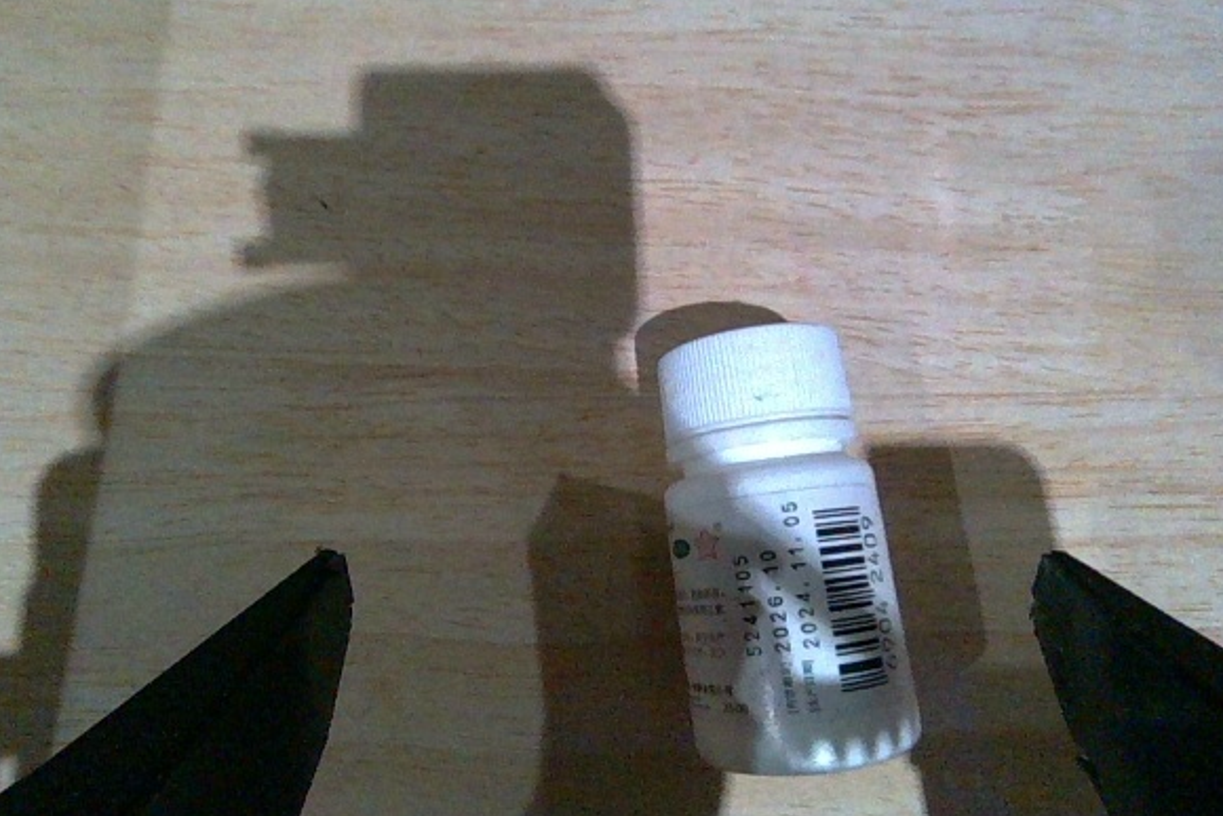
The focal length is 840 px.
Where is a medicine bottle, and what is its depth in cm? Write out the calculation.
Position in the image: (787, 599)
Opposite edges: (735, 330), (816, 772)
Span in pixels = √((816 - 735)² + (772 - 330)²) = 449 px
True span ≈ 5.6 cm
Distance from the camera = focal length × true span / span in pixels = 840 × 5.6 / 449 = 10.5 cm
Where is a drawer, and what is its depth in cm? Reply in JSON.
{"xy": [363, 199], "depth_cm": 14.3}
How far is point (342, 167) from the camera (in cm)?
14.4
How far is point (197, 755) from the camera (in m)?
0.070
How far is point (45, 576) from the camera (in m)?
0.129
